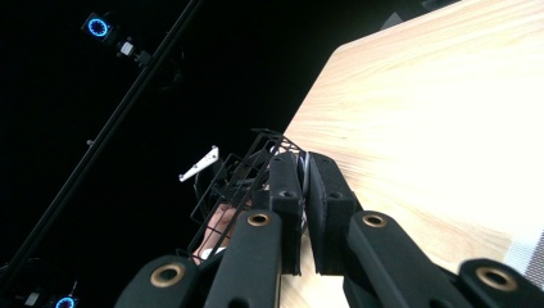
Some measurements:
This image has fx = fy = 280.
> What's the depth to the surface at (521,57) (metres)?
0.299 metres
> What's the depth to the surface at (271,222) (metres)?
0.069 metres
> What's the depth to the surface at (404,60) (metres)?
0.455 metres
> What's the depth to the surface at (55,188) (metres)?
0.984 metres
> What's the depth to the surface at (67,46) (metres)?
0.927 metres
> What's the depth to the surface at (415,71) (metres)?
0.423 metres
